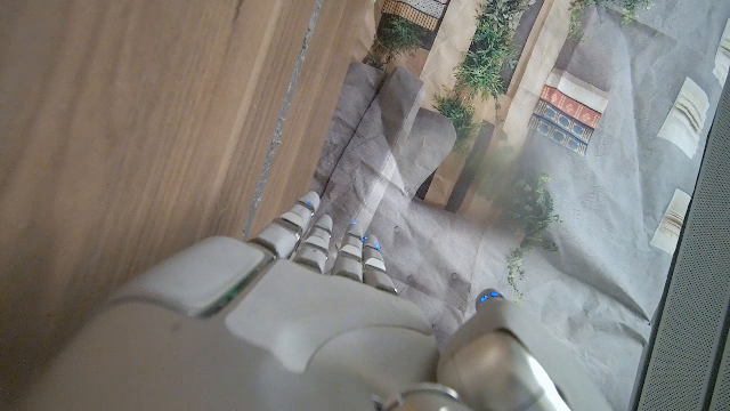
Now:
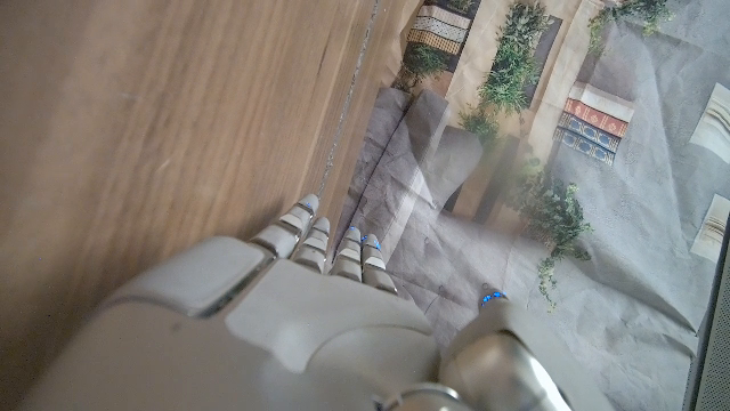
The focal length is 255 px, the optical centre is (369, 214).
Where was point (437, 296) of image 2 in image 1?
[405, 286]
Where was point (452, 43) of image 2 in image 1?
[429, 18]
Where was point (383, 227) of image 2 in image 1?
[351, 214]
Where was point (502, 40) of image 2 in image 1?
[481, 18]
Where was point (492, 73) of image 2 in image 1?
[469, 54]
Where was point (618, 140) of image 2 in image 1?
[591, 131]
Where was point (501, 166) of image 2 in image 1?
[474, 153]
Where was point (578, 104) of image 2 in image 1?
[555, 92]
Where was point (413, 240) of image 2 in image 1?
[382, 228]
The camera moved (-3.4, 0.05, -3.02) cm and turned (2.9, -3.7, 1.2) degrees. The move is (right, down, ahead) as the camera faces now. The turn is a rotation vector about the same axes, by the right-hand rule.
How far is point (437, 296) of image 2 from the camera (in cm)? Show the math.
In image 1: (405, 286)
Lens distortion: small
With the camera's turn undone = (405, 286) rotated by (-2.9, 3.7, -1.2) degrees = (424, 300)
Parallax in x = 424 - 437 = -13 px
Pixels from centre = 424 - 369 = 55 px
Depth = (focal length × move right - pixels from centre × move ahead) / parallax = (255 × (-3.4) - 55 × (-3.02)) / (-13) = (-867 - (-166.1)) / (-13) = -700.9 / (-13) = 53.9 cm
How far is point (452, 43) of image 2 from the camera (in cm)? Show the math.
In image 1: (429, 18)
Lens distortion: small, but non-square pixels can throw off triangulation
Depth by eye ≈ 56.7 cm
